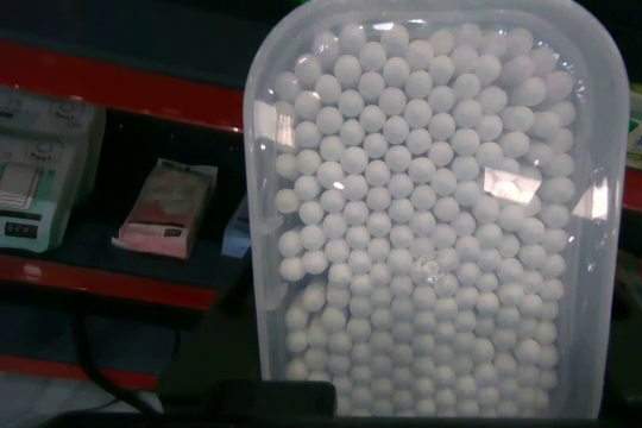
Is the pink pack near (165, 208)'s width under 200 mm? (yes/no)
yes

